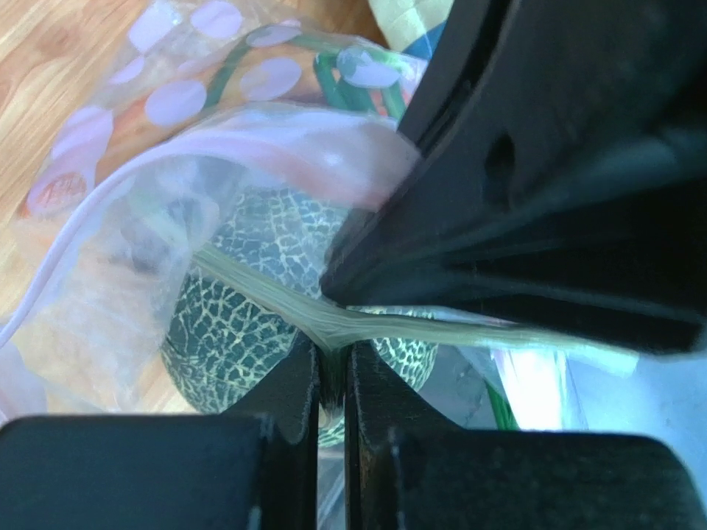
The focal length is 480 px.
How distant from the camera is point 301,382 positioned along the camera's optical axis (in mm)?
93

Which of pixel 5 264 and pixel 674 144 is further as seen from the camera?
pixel 5 264

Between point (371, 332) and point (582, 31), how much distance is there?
0.089 metres

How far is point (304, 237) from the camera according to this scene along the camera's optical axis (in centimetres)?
13.2

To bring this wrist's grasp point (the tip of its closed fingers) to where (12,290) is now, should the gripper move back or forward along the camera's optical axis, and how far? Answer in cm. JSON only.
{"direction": "forward", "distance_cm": 8.8}

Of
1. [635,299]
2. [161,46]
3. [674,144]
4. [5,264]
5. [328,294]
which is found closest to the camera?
[674,144]

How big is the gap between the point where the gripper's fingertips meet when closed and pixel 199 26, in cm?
21.2

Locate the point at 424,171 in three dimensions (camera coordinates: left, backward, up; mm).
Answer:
(-11, -75, 15)

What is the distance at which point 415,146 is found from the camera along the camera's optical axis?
0.273 ft

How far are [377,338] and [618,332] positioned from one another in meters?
0.054

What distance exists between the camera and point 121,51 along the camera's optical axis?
0.848 ft

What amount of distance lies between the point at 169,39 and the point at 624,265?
26.7 cm

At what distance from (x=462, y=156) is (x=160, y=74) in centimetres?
24.0

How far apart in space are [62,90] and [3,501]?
0.904ft

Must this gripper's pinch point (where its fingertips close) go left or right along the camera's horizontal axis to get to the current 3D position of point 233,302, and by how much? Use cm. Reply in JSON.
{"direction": "left", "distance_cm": 2.8}

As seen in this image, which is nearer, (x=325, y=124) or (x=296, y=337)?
(x=325, y=124)

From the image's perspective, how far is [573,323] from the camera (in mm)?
97

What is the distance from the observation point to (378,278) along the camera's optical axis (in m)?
0.099

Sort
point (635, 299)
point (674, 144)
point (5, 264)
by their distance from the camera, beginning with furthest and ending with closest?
point (5, 264)
point (635, 299)
point (674, 144)

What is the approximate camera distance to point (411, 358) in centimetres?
13.8

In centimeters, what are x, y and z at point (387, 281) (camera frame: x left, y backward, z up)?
(-0.7, -10.0, -0.3)

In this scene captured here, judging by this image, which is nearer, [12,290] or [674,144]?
[674,144]

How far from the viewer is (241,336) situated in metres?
0.132

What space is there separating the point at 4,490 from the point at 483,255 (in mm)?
76

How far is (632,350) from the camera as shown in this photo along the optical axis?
0.093 metres

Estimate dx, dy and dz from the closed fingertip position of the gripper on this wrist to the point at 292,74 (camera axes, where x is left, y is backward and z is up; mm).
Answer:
(18, -34, 93)

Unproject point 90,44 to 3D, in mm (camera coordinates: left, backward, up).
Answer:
(142, -252, 119)
